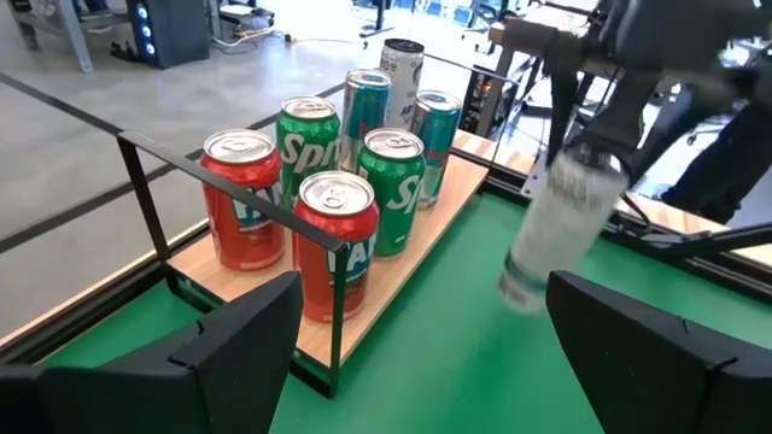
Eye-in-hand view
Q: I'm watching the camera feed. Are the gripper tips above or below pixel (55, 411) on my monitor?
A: Above
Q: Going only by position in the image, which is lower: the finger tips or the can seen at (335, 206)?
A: The finger tips
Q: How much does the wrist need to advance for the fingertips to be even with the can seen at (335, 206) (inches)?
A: 6.7 inches
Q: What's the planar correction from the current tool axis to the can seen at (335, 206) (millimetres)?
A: Left: 49 millimetres, down: 31 millimetres
